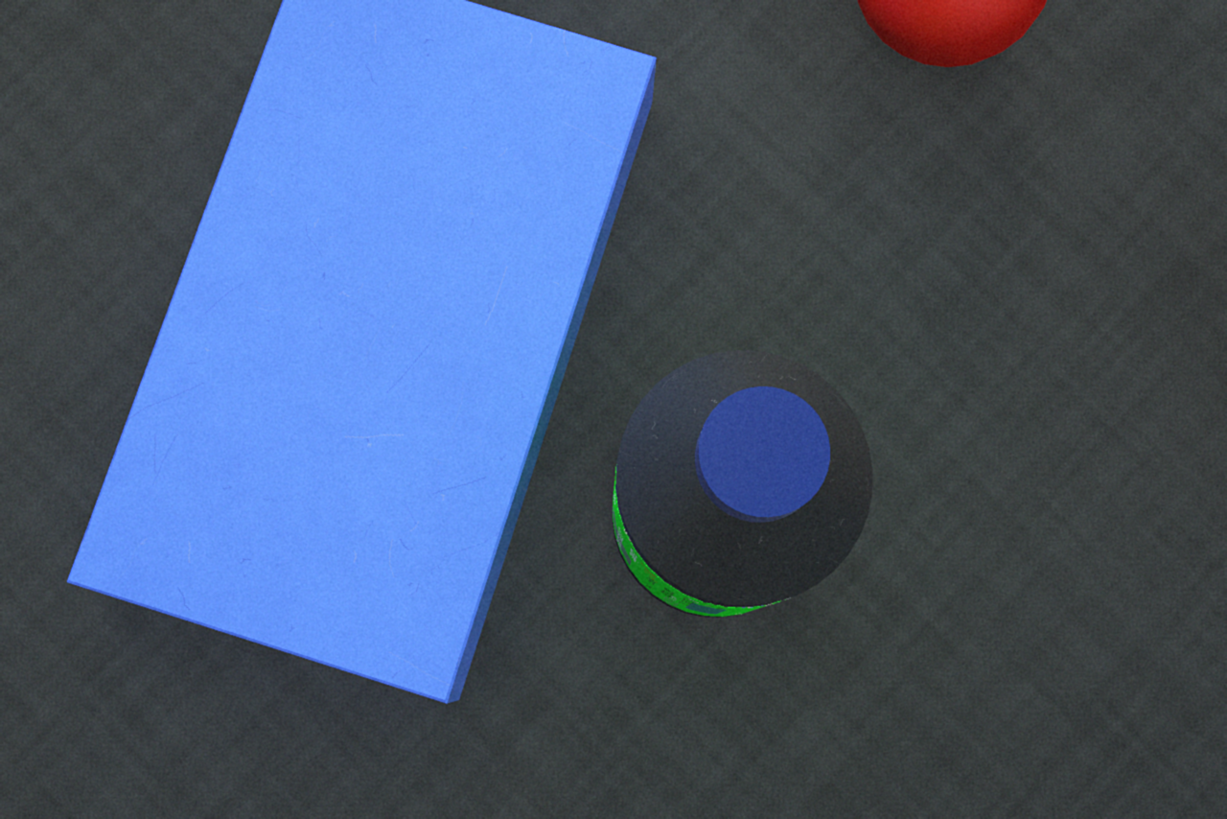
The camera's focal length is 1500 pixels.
Input: Let's figure out how wide the bottle is. In centimeters, please. Leave out the unit.
Output: 6.5
Input: Which one's further back, the box or the bottle?
Output: box
Input: how far apart the bottle at pixel column 739, row 483 and the box at pixel column 371, row 335
In centimeters, please. Leave out the unit.
Output: 16.2
